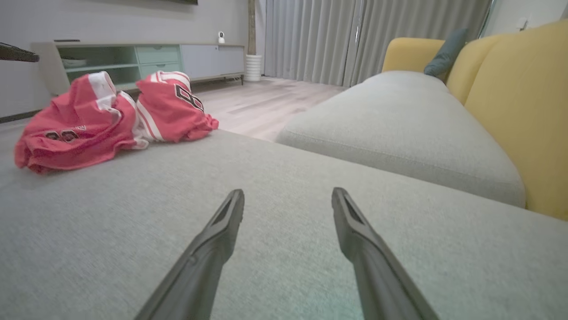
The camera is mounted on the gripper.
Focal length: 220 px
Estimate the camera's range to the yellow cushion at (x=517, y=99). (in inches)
I'd say 23.1 inches.

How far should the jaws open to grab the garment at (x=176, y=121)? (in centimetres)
9.6 centimetres, roughly.

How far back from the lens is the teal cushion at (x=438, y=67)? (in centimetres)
179.5 centimetres.

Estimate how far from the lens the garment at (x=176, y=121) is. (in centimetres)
34.8 centimetres or so.

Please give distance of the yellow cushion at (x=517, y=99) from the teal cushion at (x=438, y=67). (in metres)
Looks like 1.536 metres.

